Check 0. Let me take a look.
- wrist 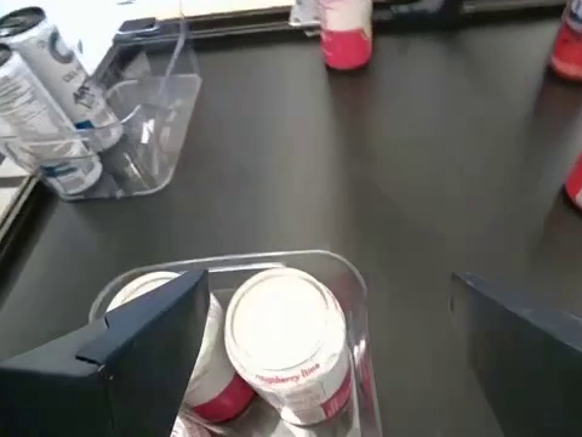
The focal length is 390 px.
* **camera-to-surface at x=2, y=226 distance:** 17.2 inches.
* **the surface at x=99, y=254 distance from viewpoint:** 16.5 inches.
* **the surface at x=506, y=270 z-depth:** 13.3 inches.
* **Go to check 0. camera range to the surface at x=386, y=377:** 11.8 inches.
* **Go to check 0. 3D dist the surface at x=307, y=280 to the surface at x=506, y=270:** 8.6 inches.
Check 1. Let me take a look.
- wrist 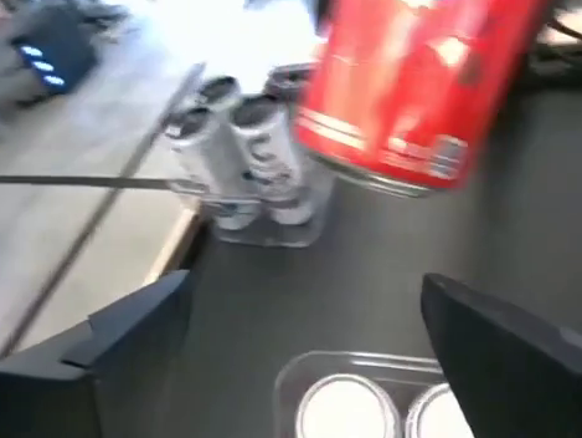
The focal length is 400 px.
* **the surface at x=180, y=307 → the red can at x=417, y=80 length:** 4.3 inches.
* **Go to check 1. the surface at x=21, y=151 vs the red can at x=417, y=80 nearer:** The red can at x=417, y=80.
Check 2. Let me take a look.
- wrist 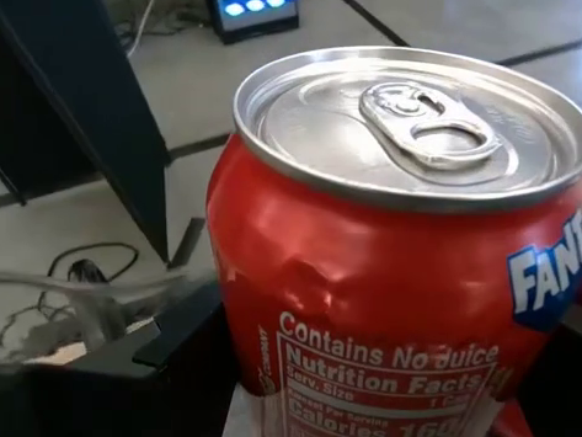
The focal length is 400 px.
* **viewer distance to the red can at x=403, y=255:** 2.3 inches.
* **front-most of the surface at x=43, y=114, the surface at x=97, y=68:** The surface at x=97, y=68.
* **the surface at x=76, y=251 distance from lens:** 52.3 inches.
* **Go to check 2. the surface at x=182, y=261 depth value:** 48.7 inches.
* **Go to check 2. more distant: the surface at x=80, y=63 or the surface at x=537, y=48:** The surface at x=537, y=48.
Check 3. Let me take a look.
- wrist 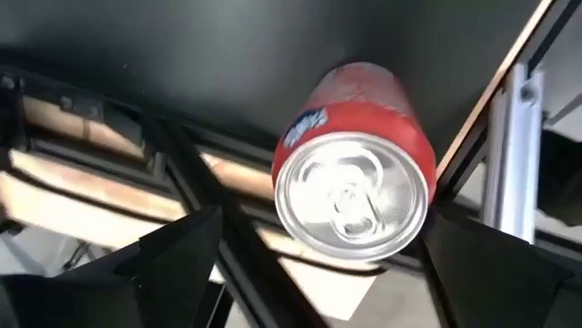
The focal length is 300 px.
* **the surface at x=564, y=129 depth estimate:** 8.4 inches.
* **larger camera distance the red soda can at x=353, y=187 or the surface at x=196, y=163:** The surface at x=196, y=163.
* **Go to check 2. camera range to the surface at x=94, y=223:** 55.3 inches.
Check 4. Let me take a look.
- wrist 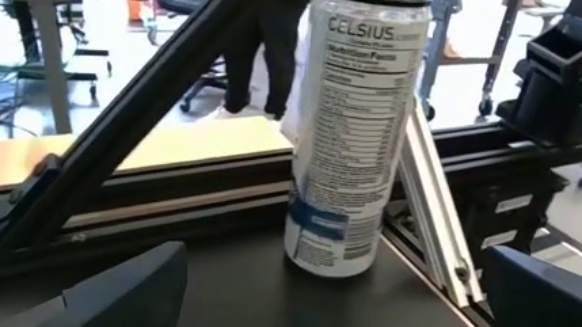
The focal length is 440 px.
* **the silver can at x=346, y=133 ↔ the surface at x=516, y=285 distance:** 5.5 inches.
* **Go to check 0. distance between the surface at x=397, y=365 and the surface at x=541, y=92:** 15.4 inches.
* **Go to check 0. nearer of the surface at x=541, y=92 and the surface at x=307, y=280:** The surface at x=307, y=280.
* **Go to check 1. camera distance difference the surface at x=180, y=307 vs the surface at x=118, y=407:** 1.1 inches.
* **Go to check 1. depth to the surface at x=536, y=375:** 2.7 inches.
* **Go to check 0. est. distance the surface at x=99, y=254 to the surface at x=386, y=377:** 12.4 inches.
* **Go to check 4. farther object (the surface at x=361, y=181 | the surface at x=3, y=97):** The surface at x=3, y=97.
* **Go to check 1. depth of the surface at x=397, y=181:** 6.1 inches.
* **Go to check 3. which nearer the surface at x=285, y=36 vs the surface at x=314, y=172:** The surface at x=314, y=172.
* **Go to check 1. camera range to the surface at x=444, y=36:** 5.3 inches.
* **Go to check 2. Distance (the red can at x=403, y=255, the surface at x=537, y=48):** 99.6 inches.
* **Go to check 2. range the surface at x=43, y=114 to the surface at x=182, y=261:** 26.1 inches.
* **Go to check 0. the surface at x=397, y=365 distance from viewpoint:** 12.0 inches.
